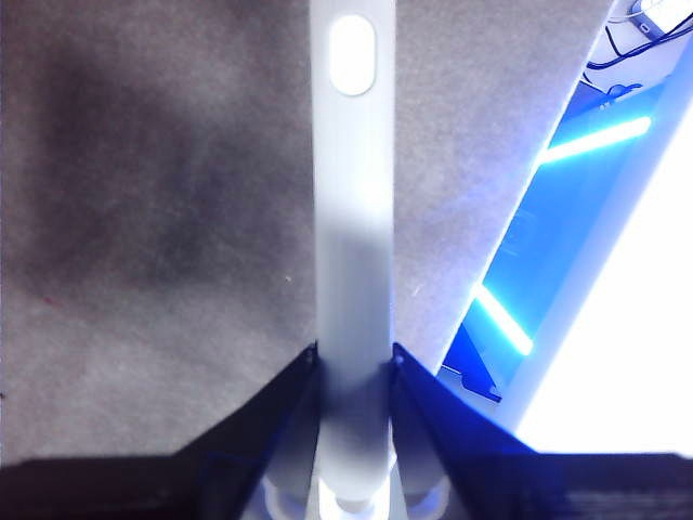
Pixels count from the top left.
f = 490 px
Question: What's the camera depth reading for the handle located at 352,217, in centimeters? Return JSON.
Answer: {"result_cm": 10.6}

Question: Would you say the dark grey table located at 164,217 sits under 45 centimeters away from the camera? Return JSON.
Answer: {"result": true}

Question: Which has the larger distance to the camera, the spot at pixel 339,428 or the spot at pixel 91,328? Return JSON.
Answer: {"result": "spot at pixel 91,328"}

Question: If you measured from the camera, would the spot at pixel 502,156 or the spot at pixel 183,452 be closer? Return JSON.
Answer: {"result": "spot at pixel 183,452"}

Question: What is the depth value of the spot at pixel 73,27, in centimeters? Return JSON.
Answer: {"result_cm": 17.0}

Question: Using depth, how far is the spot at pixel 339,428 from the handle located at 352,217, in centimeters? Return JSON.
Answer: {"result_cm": 5.0}

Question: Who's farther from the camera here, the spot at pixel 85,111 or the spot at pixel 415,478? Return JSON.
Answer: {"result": "spot at pixel 85,111"}

